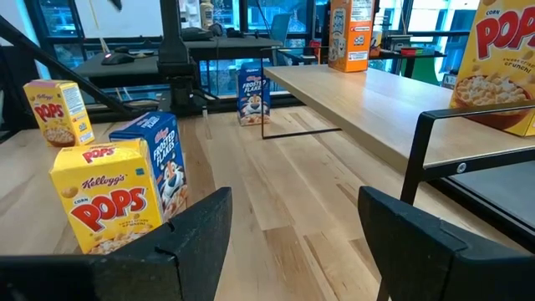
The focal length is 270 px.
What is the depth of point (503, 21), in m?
0.212
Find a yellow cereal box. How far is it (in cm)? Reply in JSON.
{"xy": [101, 174], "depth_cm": 23.1}
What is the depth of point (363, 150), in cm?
52.7
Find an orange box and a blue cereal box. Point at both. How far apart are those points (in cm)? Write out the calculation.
Orange box: at (352, 12), depth ≈ 42.1 cm
Blue cereal box: at (155, 128), depth ≈ 29.9 cm
Offset across the image ≈ 31.8 cm
Depth offset = 42.1 − 29.9 = 12.2 cm
Distance = √(offset across the image² + depth offset²) = √(31.8² + 12.2²) = 34.1 cm
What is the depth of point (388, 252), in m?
0.083
